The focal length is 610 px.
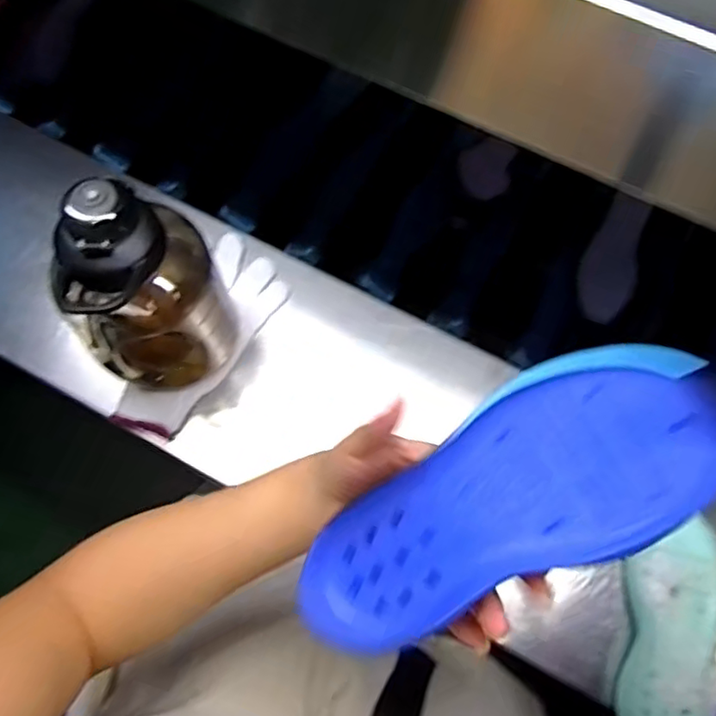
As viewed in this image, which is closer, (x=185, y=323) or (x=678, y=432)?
(x=678, y=432)

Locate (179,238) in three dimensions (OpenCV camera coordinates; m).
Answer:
(-0.143, -0.097, 0.493)

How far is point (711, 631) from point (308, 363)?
43.1 cm

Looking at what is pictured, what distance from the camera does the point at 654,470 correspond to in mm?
254

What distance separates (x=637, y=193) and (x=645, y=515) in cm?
48.0

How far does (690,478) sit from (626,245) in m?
0.486

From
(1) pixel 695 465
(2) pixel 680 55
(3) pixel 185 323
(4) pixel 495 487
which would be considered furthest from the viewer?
(2) pixel 680 55

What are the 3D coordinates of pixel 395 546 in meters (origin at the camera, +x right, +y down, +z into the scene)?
(0.019, 0.092, 0.303)

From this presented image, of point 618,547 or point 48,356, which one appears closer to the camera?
point 618,547

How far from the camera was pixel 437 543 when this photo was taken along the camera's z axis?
293mm

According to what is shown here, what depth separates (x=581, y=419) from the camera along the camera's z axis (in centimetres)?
27.3

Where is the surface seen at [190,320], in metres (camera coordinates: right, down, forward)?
(-0.138, -0.032, 0.514)

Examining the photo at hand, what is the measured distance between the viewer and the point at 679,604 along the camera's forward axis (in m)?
0.521

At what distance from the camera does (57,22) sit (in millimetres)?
769

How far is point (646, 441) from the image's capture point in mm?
257

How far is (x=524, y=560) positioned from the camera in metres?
0.276

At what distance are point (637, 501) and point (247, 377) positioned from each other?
0.434m

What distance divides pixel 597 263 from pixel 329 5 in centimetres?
39.1

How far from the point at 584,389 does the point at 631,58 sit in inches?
18.66

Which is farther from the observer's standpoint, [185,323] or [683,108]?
[683,108]

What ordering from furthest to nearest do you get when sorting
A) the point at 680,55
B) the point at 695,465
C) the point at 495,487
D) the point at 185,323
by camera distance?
the point at 680,55, the point at 185,323, the point at 495,487, the point at 695,465

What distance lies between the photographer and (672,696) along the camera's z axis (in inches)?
19.72

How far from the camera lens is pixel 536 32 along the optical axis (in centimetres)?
60.3
